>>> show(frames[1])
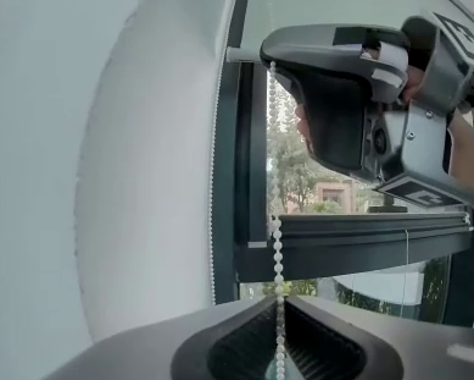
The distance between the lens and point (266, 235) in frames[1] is 0.304 meters.
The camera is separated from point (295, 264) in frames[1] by 0.302 meters.
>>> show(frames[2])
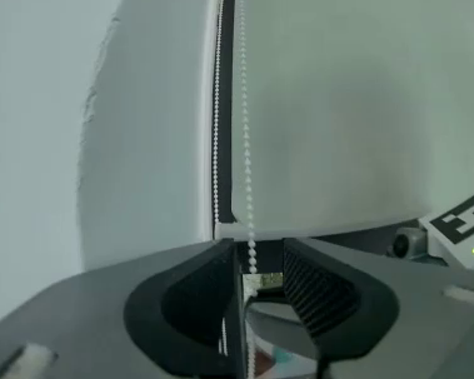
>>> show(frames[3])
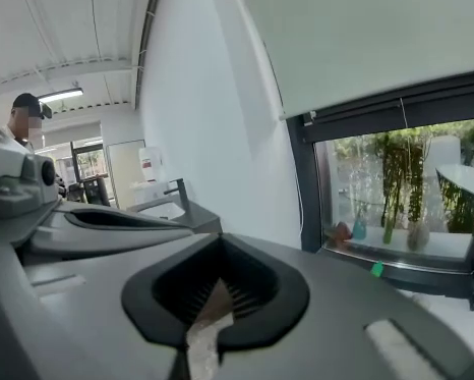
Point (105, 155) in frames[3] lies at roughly 2.665 meters from the camera.
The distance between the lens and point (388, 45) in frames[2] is 0.203 meters.
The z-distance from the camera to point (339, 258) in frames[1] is 0.300 meters.
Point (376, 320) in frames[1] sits 0.051 meters from the camera.
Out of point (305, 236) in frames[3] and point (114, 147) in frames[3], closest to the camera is point (305, 236) in frames[3].
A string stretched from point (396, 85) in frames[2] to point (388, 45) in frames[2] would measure 0.083 meters.
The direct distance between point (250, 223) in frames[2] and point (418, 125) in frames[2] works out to 0.297 meters.
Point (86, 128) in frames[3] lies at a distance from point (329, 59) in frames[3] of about 4.631 meters.
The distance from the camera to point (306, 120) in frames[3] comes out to 0.525 meters.
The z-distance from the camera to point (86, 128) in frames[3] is 2.511 meters.
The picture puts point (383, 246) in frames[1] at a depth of 0.298 meters.
